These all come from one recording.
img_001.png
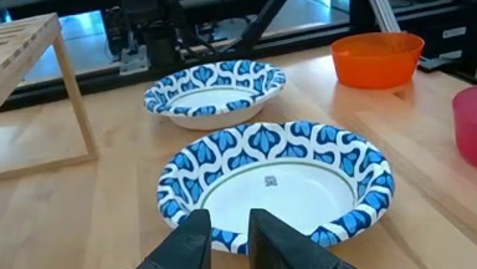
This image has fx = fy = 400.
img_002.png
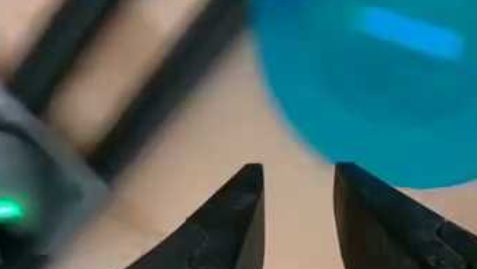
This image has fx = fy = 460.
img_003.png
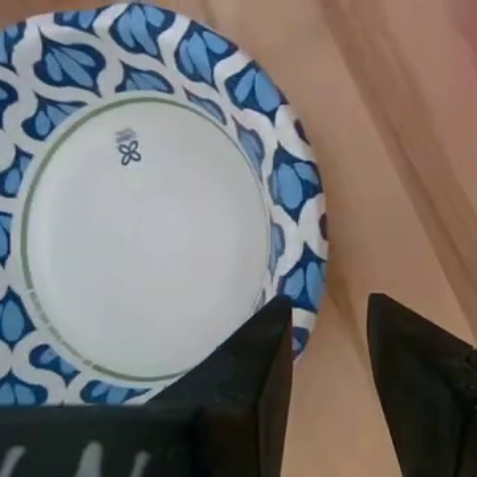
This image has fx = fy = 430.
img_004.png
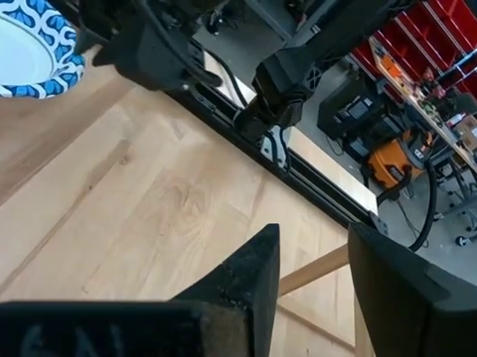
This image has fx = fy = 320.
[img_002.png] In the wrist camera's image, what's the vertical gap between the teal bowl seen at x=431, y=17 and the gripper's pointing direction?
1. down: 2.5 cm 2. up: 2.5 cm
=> 2
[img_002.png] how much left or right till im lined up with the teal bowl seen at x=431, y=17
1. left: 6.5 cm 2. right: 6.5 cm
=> 2
